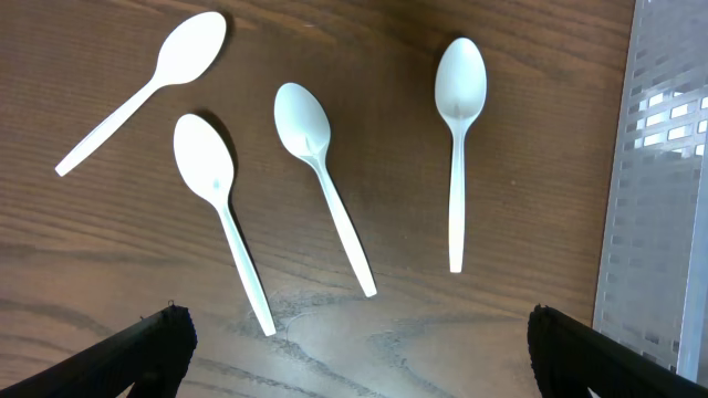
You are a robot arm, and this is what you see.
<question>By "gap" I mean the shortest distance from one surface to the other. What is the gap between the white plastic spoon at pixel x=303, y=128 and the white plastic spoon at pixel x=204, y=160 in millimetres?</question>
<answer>38</answer>
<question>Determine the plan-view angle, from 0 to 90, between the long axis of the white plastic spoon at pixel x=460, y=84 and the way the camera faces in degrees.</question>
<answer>2</answer>
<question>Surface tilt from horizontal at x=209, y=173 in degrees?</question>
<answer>8</answer>
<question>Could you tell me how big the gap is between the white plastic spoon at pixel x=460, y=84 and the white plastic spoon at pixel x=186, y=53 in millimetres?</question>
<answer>155</answer>
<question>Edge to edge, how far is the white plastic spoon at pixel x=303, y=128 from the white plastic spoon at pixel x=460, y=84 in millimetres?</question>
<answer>57</answer>
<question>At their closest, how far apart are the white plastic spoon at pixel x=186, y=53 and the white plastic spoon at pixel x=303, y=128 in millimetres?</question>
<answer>51</answer>
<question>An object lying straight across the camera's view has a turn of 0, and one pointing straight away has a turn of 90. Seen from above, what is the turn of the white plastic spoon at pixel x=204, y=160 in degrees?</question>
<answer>64</answer>
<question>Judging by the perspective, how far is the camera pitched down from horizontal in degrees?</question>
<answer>88</answer>
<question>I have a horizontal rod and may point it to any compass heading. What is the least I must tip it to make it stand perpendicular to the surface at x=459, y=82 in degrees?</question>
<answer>81</answer>
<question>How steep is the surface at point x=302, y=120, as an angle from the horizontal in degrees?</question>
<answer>5</answer>
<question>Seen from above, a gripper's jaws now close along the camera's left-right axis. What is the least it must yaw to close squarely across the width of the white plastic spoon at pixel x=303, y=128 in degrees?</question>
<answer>29</answer>
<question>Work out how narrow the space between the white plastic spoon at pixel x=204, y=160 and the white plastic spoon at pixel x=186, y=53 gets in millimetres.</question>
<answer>22</answer>
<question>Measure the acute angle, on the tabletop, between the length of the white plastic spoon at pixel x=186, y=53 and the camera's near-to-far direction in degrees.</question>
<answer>46</answer>
